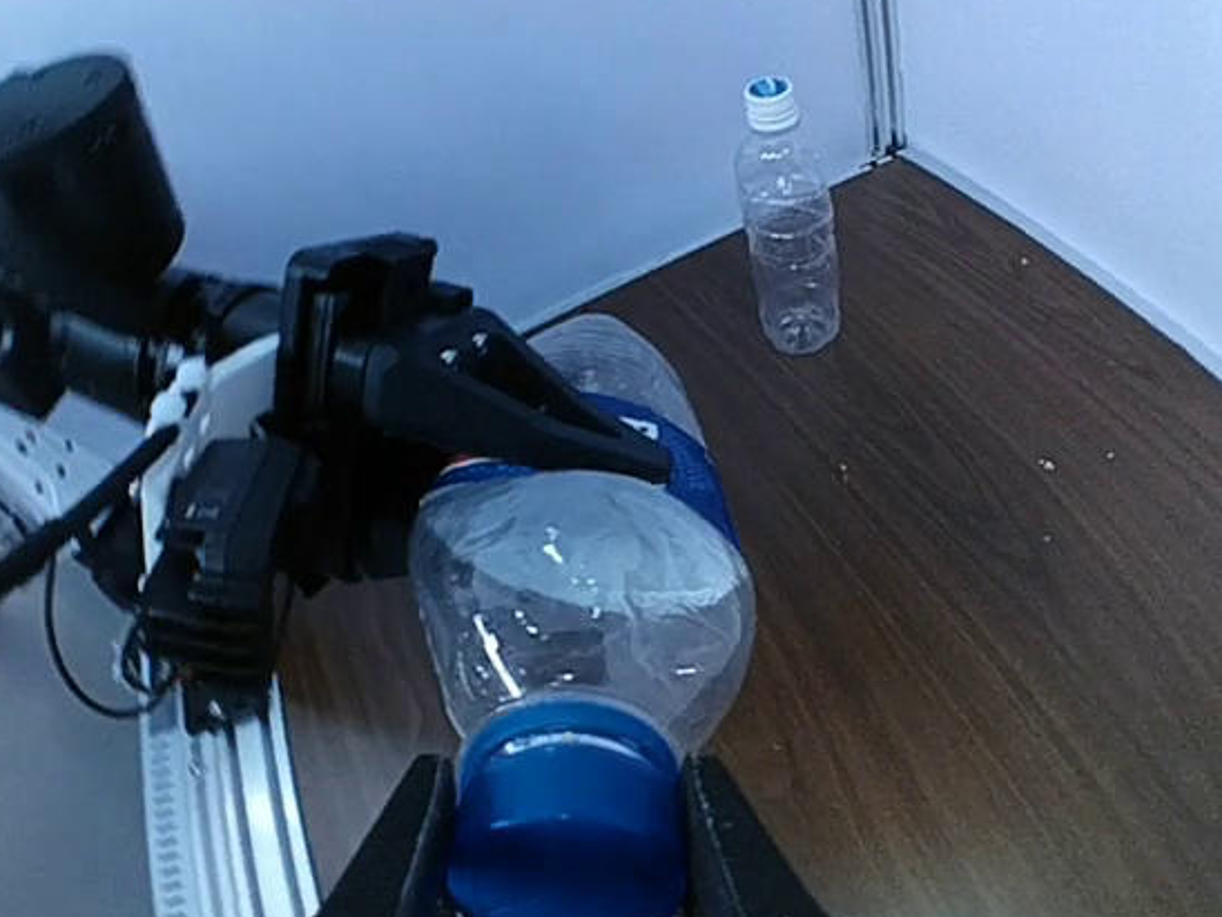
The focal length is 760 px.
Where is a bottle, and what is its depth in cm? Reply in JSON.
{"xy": [585, 596], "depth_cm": 12.7}
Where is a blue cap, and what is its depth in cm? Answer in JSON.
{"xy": [571, 840], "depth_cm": 7.5}
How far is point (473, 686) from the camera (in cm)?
11.8
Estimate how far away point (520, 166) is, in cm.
63.7
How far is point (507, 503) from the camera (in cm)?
15.2
